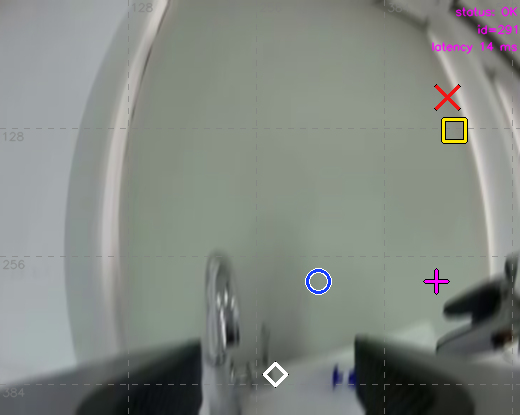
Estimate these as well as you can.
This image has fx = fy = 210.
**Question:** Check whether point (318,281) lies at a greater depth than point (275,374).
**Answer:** Yes.

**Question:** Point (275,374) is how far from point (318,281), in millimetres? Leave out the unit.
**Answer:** 261

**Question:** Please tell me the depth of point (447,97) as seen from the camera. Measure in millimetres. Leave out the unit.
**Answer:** 852

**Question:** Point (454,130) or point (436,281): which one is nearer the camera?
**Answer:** point (436,281)

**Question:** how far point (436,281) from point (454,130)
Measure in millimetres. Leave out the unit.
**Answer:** 758

